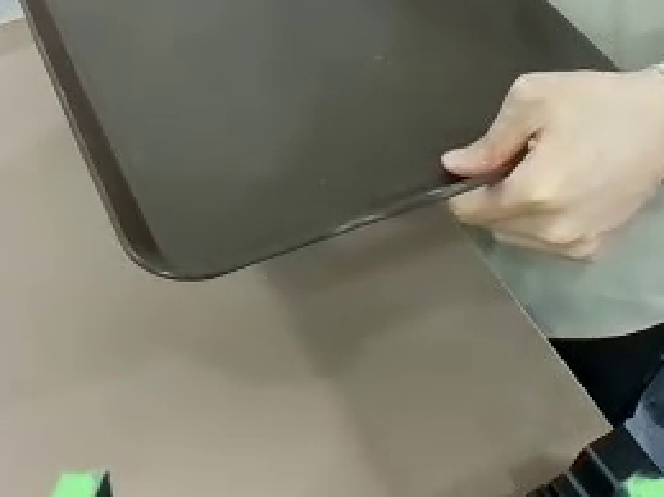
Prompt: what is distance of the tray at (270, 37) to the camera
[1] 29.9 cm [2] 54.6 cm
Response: [2]

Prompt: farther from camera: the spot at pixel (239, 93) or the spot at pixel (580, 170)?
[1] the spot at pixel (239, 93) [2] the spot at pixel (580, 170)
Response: [1]

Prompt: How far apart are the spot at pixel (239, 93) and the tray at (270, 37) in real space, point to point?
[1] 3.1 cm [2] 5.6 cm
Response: [2]

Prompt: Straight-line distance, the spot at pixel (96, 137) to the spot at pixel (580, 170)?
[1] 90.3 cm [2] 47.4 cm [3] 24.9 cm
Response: [3]

